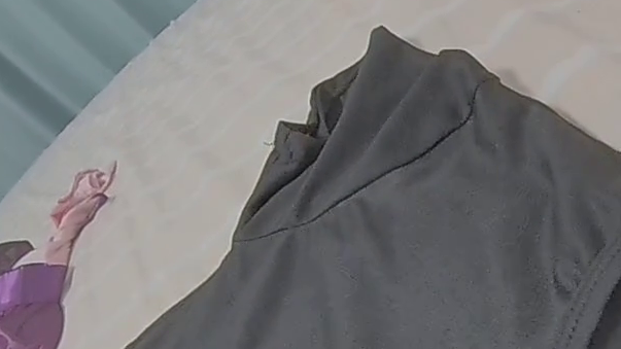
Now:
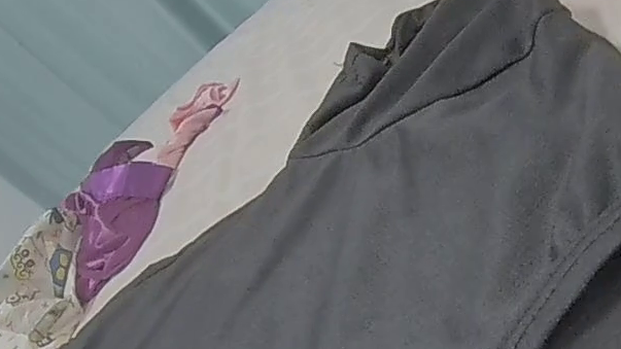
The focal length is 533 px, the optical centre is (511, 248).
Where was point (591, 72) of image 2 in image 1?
[542, 134]
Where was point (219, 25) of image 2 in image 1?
[67, 107]
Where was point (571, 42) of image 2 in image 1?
[512, 107]
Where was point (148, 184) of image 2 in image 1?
[47, 287]
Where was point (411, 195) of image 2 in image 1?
[392, 261]
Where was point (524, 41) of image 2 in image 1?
[462, 109]
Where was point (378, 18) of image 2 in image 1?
[275, 88]
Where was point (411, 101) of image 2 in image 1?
[361, 174]
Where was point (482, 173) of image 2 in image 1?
[462, 233]
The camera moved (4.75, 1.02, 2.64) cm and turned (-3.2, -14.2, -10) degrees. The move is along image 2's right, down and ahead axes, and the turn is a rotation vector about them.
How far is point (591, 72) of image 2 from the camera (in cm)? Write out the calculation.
In image 1: (542, 134)
Lens distortion: small
Corrected for the turn = (542, 134) rotated by (3.2, 14.2, 10) degrees = (704, 115)
Parallax in x = 704 - 591 = 113 px
Pixels from centre = 704 - 511 = 193 px
Depth = (focal length * move right - pixels from centre * move ahead) / parallax = (533 * 4.75 - 193 * 2.64) / 113 = (2531.75 - 509.52) / 113 = 2022.23 / 113 = 17.9 cm
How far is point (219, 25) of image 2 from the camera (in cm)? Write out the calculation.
In image 1: (67, 107)
Lens distortion: too large to triangulate
Depth by eye ~ 155.5 cm
